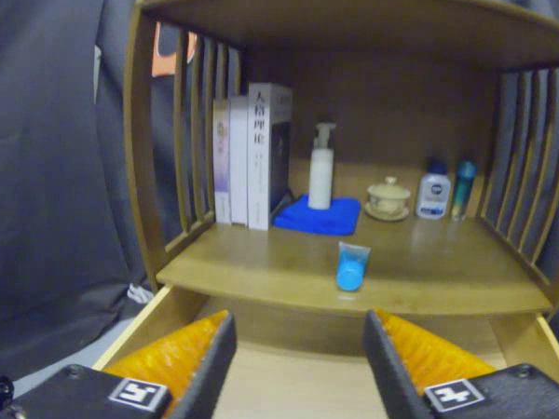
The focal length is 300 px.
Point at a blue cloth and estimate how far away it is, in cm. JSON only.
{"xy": [329, 223], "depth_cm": 50.0}
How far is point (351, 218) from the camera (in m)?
0.522
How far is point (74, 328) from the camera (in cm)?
80.3
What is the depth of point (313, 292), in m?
0.330
